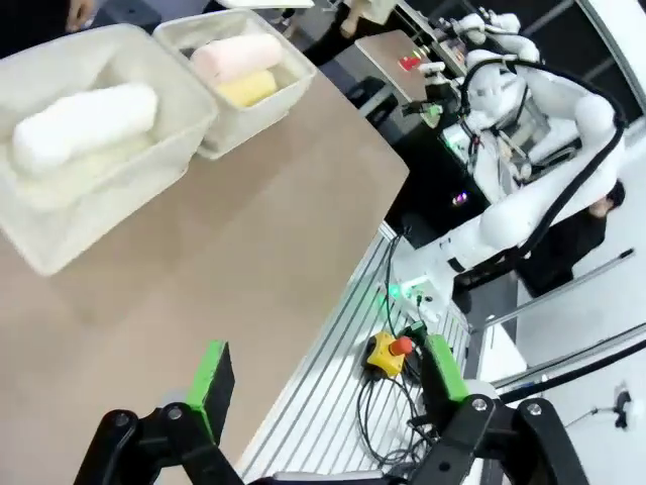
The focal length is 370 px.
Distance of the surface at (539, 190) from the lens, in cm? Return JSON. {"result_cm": 69.1}
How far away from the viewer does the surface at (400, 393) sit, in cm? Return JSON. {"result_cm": 81.1}
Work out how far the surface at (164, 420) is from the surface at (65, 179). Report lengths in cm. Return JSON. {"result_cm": 43.6}
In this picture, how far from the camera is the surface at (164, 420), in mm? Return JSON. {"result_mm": 91}
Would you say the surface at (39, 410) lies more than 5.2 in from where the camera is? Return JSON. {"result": true}
